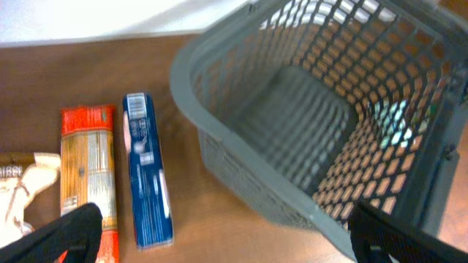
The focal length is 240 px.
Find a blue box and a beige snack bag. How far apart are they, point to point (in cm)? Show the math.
Blue box: pixel (146, 175), depth ≈ 38.8 cm
Beige snack bag: pixel (17, 193), depth ≈ 38.3 cm
Offset in the image plane ≈ 21.1 cm
Depth offset = 38.8 - 38.3 = 0.5 cm
Total distance = sqrt(offset in the image plane^2 + depth offset^2) = sqrt(21.1^2 + 0.5^2) = 21.1 cm
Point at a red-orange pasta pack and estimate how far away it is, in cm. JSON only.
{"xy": [87, 172], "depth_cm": 41.2}
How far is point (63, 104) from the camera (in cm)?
48.7
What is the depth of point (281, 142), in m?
0.52
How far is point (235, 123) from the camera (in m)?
0.51
